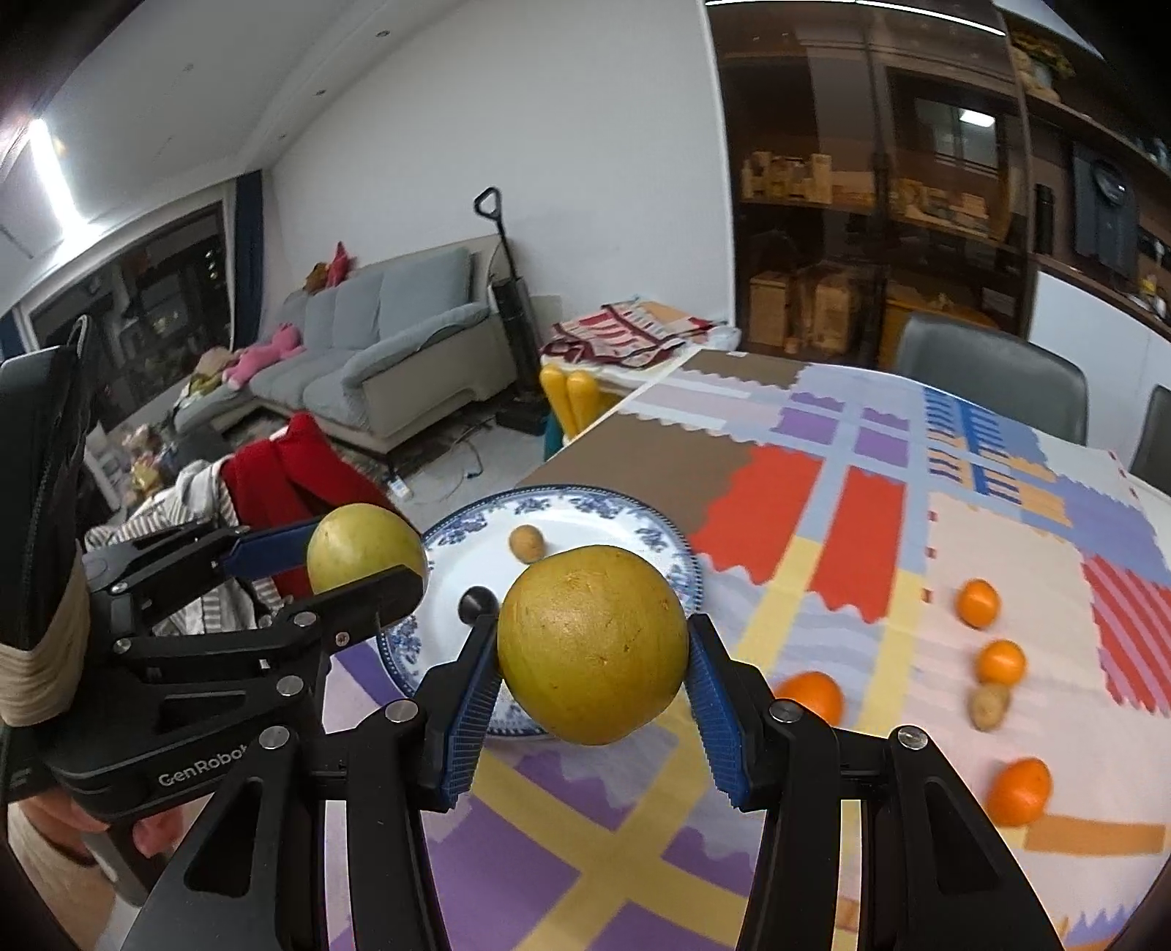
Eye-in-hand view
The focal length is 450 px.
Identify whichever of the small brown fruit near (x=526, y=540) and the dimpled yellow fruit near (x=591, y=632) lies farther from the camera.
small brown fruit

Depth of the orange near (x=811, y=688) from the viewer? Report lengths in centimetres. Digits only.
18.4

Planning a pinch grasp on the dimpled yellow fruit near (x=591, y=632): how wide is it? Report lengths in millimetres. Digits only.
46

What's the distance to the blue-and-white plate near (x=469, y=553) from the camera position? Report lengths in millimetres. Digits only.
335

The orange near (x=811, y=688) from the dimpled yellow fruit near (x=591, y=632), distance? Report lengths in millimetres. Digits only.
149

